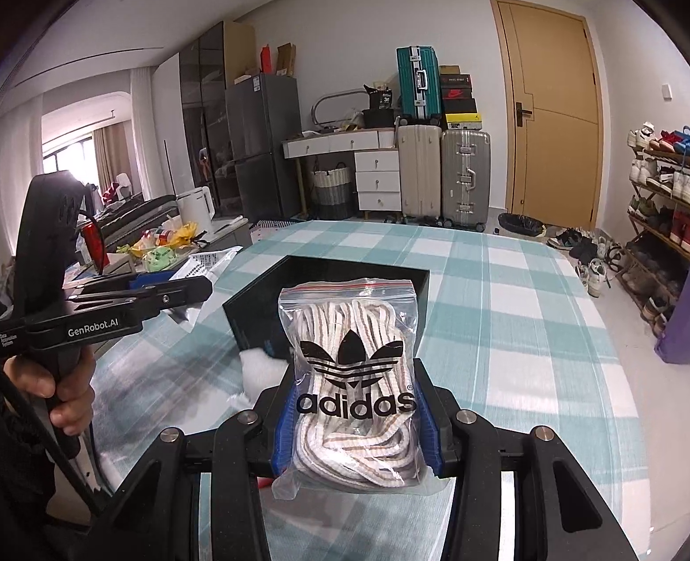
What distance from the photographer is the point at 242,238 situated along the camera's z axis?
1202 mm

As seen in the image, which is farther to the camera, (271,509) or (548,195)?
(548,195)

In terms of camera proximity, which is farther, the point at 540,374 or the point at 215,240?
the point at 215,240

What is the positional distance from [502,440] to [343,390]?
61 mm

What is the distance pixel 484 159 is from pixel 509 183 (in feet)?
1.987

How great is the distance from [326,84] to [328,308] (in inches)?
103.96

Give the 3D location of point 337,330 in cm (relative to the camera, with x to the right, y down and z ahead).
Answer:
(-0.4, 2.3, 12.3)

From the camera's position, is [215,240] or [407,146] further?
[407,146]

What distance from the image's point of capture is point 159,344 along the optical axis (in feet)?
1.017

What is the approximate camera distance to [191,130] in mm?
2367

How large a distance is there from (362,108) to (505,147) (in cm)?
119.4

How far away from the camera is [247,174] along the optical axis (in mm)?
2325

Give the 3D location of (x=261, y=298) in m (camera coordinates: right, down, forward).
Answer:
(-0.092, 0.020, 0.292)

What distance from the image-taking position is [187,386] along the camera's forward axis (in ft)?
0.801

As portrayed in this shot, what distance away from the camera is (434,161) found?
1677 millimetres

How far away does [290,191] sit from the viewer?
2.356m

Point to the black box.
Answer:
(255, 312)

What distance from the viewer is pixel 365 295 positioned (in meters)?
0.143
